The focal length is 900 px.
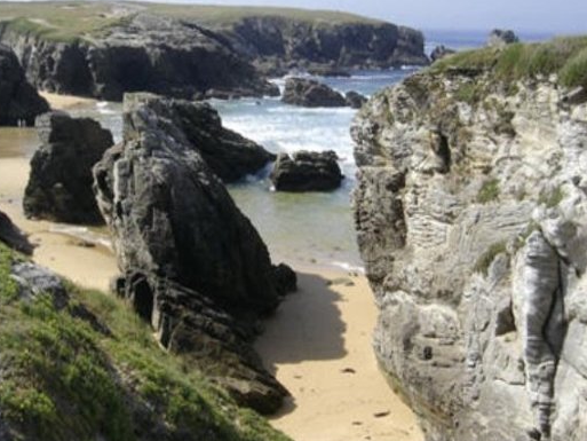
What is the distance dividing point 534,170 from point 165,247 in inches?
493

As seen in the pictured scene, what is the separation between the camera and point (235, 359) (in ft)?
71.1

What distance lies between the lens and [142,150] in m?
27.9

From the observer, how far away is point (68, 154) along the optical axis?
3773cm

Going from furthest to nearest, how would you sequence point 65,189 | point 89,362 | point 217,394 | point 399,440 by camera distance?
1. point 65,189
2. point 399,440
3. point 217,394
4. point 89,362

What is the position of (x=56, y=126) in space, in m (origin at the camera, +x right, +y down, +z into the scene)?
(-10.14, -4.02, 38.03)

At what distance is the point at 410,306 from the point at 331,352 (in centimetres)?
498

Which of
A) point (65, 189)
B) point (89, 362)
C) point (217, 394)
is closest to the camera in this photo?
point (89, 362)

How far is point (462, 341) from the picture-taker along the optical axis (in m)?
17.5

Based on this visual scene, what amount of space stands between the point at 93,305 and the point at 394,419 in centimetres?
802

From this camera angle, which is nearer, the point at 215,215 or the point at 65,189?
the point at 215,215

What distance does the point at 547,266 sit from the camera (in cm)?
1438

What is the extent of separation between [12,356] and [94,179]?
954 inches

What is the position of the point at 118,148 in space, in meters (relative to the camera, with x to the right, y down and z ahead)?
(-5.98, -2.46, 30.46)

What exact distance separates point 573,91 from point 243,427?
8.16 m

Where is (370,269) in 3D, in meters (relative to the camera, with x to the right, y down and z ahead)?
(1.80, 1.16, 21.33)

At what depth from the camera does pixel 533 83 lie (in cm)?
1616

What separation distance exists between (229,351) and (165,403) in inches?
487

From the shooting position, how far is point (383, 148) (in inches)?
800

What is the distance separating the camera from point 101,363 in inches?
373

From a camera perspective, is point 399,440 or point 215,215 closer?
point 399,440

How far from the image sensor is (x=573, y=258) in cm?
1414

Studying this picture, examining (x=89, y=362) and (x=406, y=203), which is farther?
(x=406, y=203)
